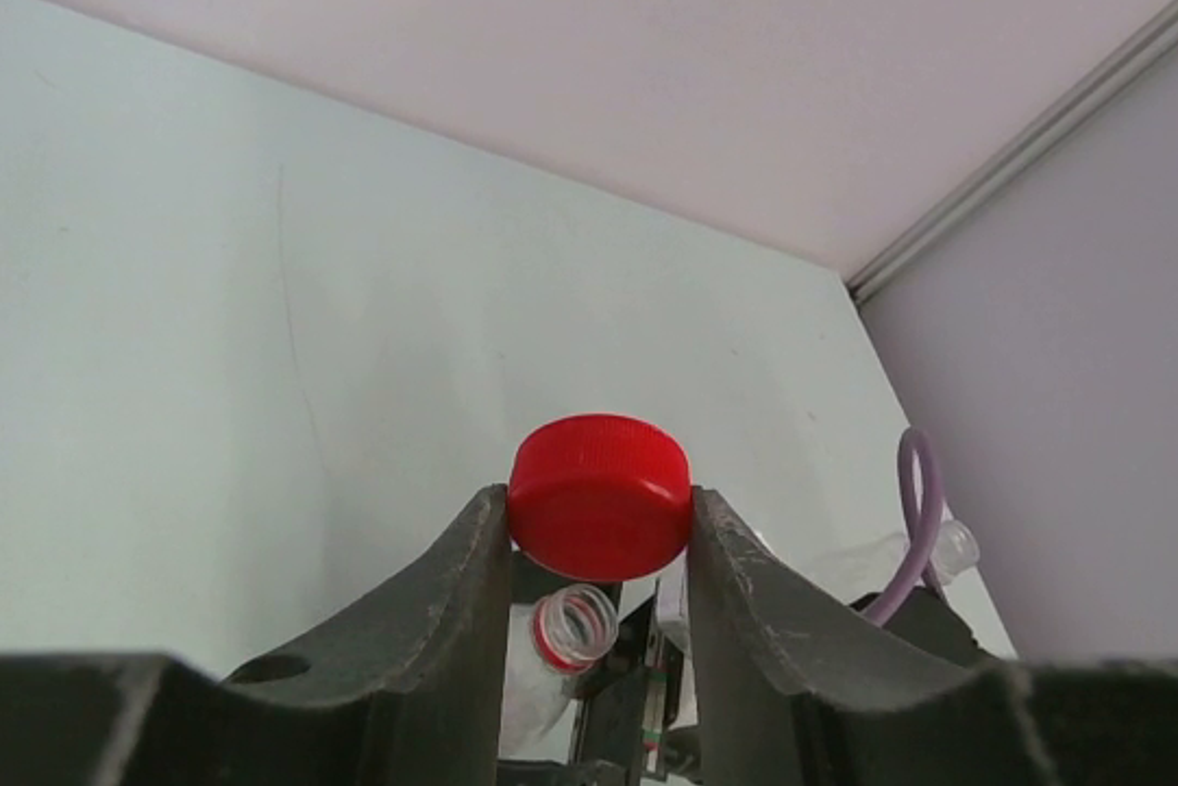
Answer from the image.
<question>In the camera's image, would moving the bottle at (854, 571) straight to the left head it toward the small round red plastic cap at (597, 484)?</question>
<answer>yes</answer>
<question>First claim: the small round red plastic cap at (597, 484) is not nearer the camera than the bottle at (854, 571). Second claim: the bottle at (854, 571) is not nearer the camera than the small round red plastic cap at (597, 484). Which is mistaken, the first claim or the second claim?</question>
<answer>the first claim</answer>
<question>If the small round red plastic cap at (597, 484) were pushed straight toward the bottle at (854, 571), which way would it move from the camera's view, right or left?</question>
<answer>right</answer>
